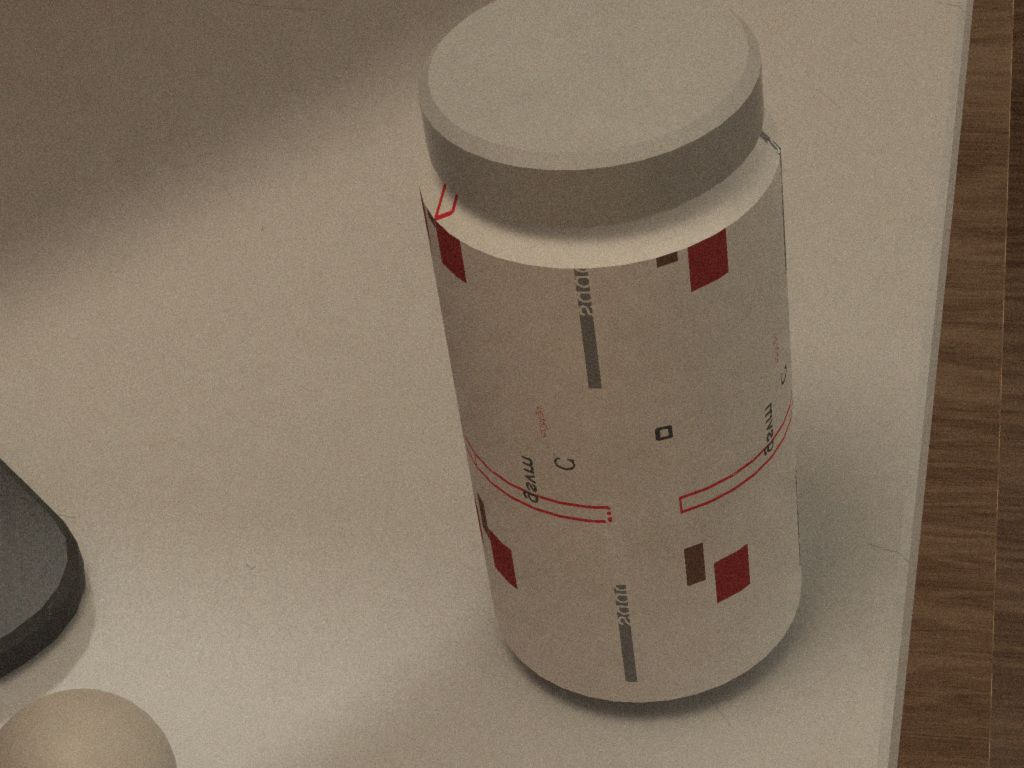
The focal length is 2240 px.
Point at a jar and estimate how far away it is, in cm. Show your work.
Location: (618, 335)
Endpoints: (449, 357), (789, 340)
Size in pixels = sqrt((789 - 449)**2 + (357 - 340)**2) = 340 px
Real size ~ 6.1 cm
Depth = focal length * real size / size in pixels = 2240 * 6.1 / 340 = 40.2 cm
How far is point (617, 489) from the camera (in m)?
0.400
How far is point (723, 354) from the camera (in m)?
0.387
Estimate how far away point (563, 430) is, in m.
0.393
